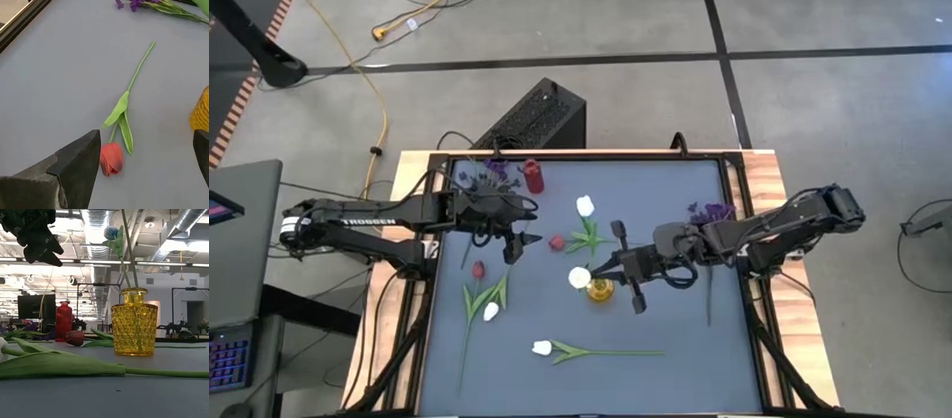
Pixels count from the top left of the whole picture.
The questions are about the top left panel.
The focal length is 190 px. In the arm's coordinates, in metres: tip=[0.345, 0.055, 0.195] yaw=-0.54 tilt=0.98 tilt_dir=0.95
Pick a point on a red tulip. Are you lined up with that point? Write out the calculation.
Red tulip: at (111, 159)
Where the gripper would land if lowered vertically: (120, 200)
Offset right in the image ≈ -0.018 m
Offset up in the image ≈ 0.048 m
Image right, in the arm's axes = (cos(yaw), sin(yaw)) = (cos(-0.54), sin(-0.54)) = (0.858, -0.514)
Image up, in the arm's axes = (-sin(yaw), cos(yaw)) = (0.514, 0.858)
Move = offset right · image right + offset up · image up = -0.018 · (0.858, -0.514) + 0.048 · (0.514, 0.858) = (0.009, 0.050) m
New position = tip + move = (0.345, 0.055) + (0.009, 0.050) = (0.354, 0.105) m
Distance to move = √(0.009² + 0.050²) = 0.051 m
Lined up (within 0.02 m)? 0.051 ≥ 0.02, so no
